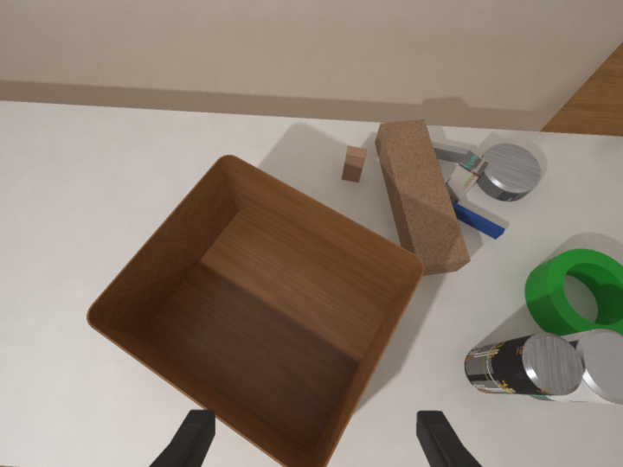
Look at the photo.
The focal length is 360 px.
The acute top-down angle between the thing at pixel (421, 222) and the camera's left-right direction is 82°.
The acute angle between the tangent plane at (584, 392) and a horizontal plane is 90°.
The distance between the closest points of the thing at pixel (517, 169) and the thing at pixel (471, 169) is 29 mm.
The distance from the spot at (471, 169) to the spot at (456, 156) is 102 mm.
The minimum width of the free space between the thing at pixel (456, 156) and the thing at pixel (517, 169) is 15 mm.
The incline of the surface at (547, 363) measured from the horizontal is 0°.
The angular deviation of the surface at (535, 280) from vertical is 0°.
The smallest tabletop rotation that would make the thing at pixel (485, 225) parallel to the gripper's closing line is 32°.
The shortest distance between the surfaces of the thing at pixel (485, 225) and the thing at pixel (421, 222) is 10 mm.
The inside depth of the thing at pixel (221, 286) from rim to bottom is 128 mm.
